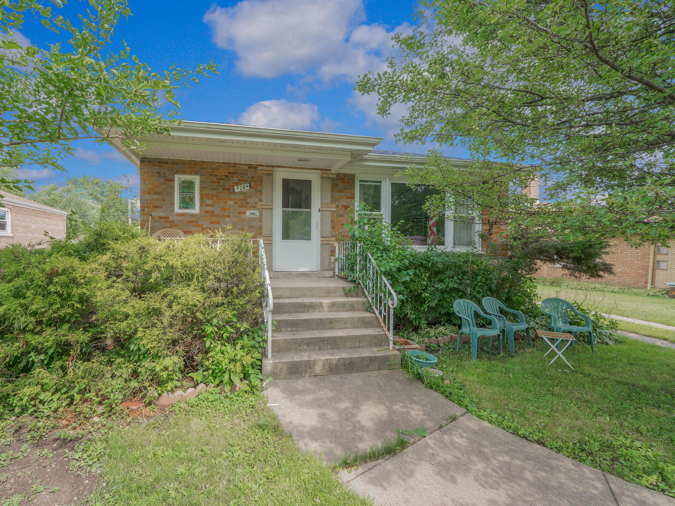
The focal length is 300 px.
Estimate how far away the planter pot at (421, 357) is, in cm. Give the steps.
Opposite edges: (406, 353), (434, 364)
True size ≈ 41.0 cm
Size in the image = √((434 − 406)² + (364 − 353)²) = 30 px
Distance from the camera = focal length × true size ÷ size in the image = 300 × 41.0 ÷ 30 = 410.0 cm
